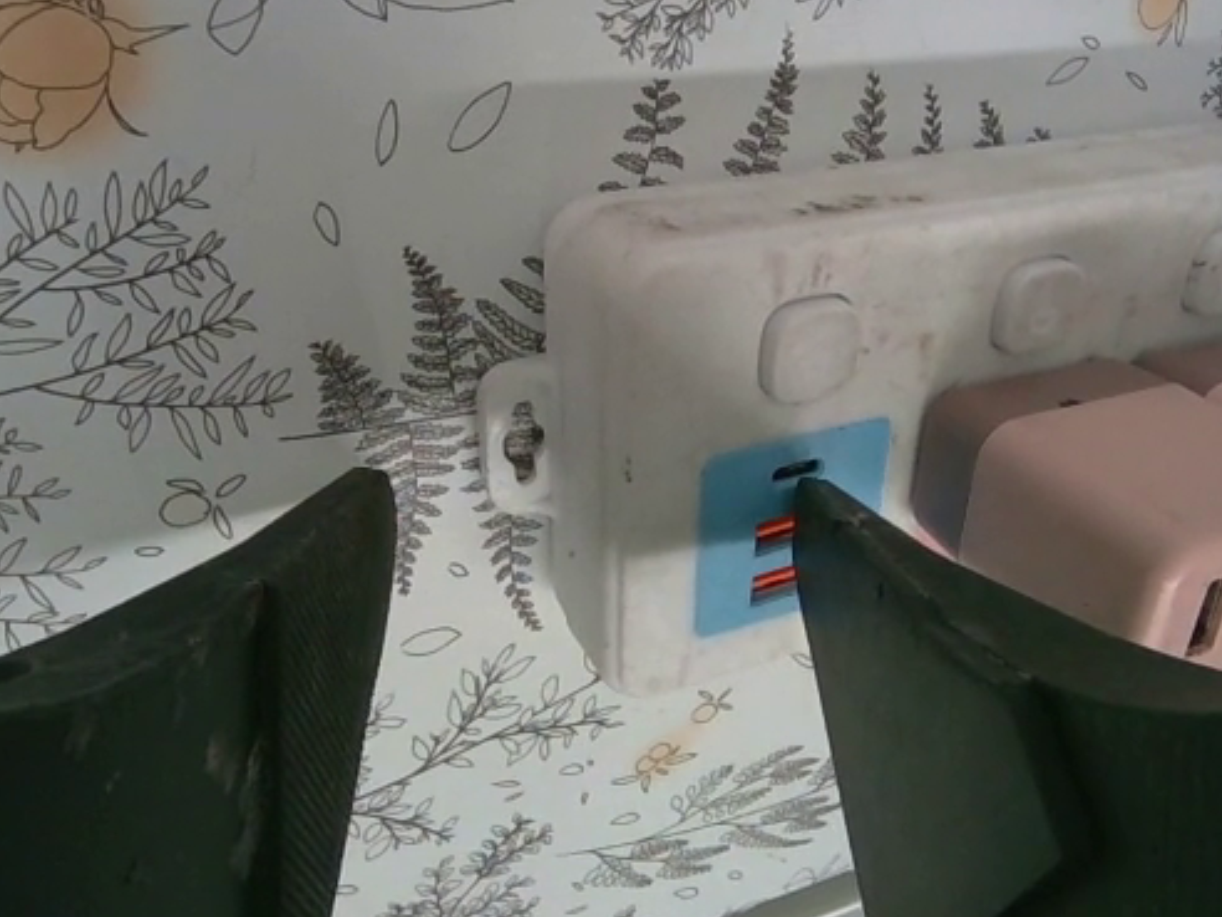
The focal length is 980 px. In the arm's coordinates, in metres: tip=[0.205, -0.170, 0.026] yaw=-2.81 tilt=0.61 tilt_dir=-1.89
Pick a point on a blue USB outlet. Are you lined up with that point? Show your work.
Blue USB outlet: at (748, 485)
Going straight down, the gripper lands at: (589, 492)
Offset right in the image ≈ 0.021 m
Offset up in the image ≈ 0.002 m
Image right, in the arm's axes = (cos(yaw), sin(yaw)) = (cos(-2.81), sin(-2.81)) = (-0.946, -0.326)
Image up, in the arm's axes = (-sin(yaw), cos(yaw)) = (0.326, -0.946)
Move = offset right * image right + offset up * image up = 0.021 * (-0.946, -0.326) + 0.002 * (0.326, -0.946) = (-0.019, -0.009) m
Goal = tip + move = (0.205, -0.170) + (-0.019, -0.009) = (0.186, -0.179) m
Distance to move = sqrt((-0.019)^2 + (-0.009)^2) = 0.021 m
Lined up (within 0.02 m)? 0.021 >= 0.02, so no
